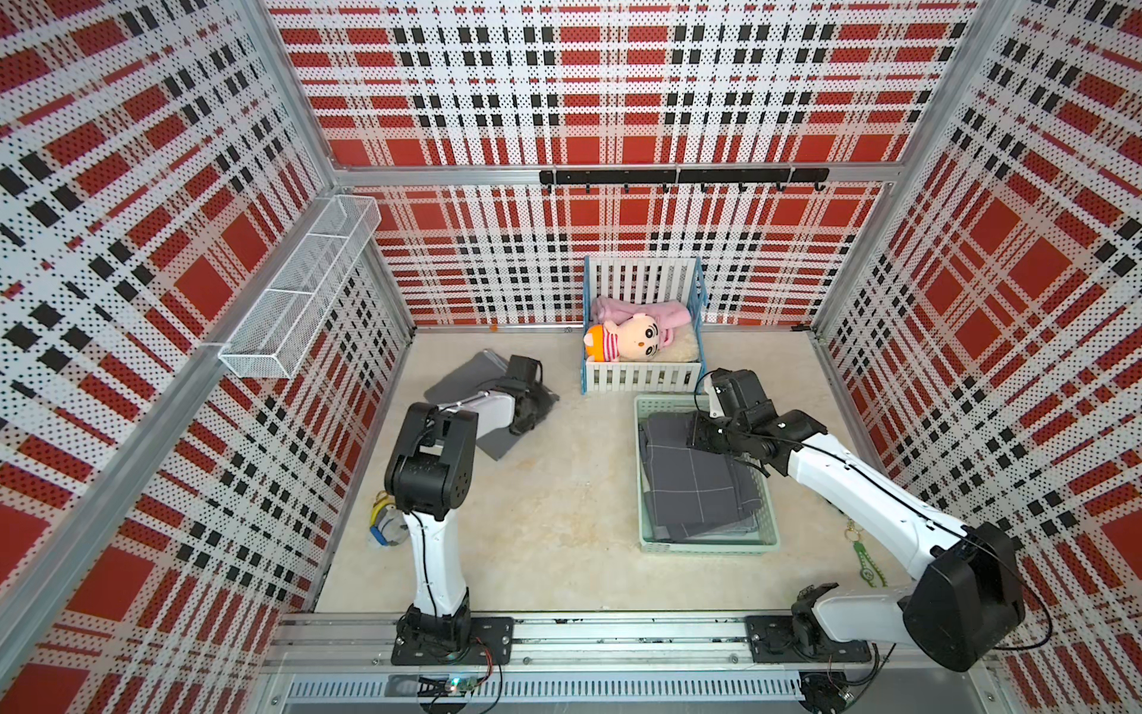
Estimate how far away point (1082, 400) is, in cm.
60.2
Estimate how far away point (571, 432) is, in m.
1.032
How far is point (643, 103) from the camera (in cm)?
82.5
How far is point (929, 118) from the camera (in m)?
0.829
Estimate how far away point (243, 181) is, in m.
0.703
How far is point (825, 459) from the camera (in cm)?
52.9
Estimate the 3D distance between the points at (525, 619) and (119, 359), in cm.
69.1
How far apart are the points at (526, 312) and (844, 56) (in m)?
0.905
